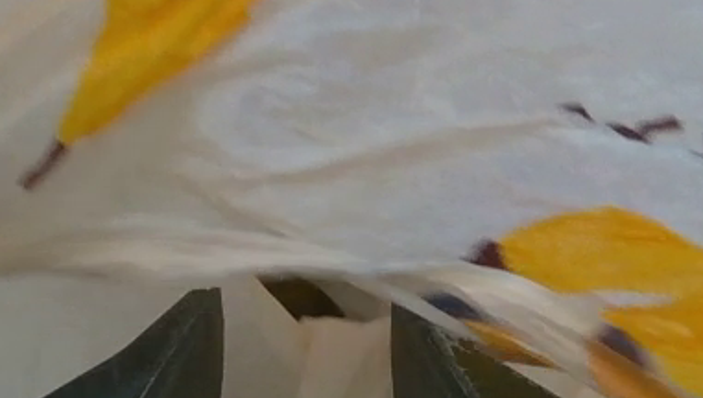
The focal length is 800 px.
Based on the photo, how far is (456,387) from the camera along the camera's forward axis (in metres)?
0.09

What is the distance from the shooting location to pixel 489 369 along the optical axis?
0.10m

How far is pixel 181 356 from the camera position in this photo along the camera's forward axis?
104mm

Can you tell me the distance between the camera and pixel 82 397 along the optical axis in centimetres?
9.0

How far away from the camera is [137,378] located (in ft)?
0.32
